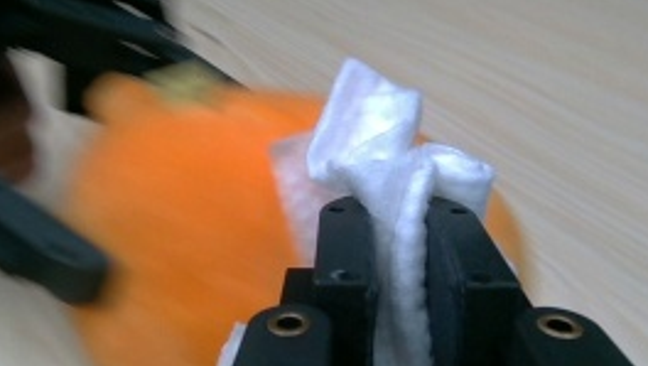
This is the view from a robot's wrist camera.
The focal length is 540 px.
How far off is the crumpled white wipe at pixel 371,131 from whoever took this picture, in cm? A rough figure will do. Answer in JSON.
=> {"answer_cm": 12}
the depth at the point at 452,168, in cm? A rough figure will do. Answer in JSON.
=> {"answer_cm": 11}
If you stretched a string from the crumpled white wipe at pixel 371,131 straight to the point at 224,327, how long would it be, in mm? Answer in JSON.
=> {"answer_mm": 53}
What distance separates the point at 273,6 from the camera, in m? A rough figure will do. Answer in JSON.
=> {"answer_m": 0.45}
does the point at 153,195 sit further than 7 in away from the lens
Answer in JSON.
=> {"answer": false}
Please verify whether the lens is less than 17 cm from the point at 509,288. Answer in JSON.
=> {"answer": true}
